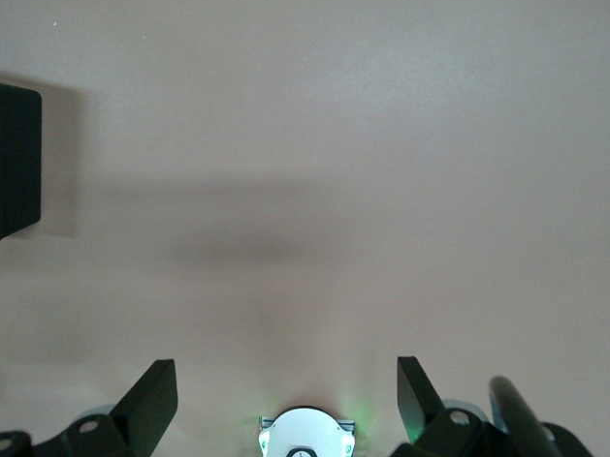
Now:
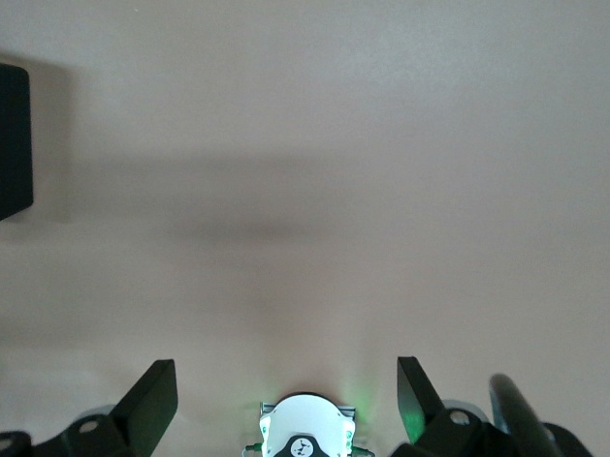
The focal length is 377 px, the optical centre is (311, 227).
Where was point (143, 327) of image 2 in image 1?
[143, 341]
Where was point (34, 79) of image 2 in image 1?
[46, 102]
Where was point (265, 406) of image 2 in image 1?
[264, 420]
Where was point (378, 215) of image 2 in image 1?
[374, 228]
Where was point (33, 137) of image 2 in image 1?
[43, 155]
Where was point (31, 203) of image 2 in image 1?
[38, 219]
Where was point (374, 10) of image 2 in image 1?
[366, 35]
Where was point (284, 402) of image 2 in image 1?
[283, 416]
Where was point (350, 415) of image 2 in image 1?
[349, 430]
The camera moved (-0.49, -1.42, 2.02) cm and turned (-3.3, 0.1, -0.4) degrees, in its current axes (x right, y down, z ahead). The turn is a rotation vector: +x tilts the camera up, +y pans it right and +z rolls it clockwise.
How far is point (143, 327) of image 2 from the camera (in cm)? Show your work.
Same point in image 1: (143, 341)
Lens distortion: small
Without the rotation = (143, 341) rotated by (3.3, -0.1, 0.4) degrees = (144, 317)
Disparity in y = 317 − 327 = -10 px
Pixels from centre = 317 − 227 = 90 px
Depth = (focal length × move down − pixels from centre × move ahead) ÷ disparity = (377 × (-1.42) − 90 × 2.02) ÷ (-10) = (-535.34 − 181.8) ÷ (-10) = -717.14 ÷ (-10) = 71.7 cm
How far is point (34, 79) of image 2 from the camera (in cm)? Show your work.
Same point in image 1: (46, 102)
Lens distortion: small
Without the rotation = (46, 102) rotated by (3.3, -0.1, 0.4) degrees = (40, 75)
Disparity in x = 40 − 34 = 6 px, too small to triangulate
Depth ≈ 57.3 cm
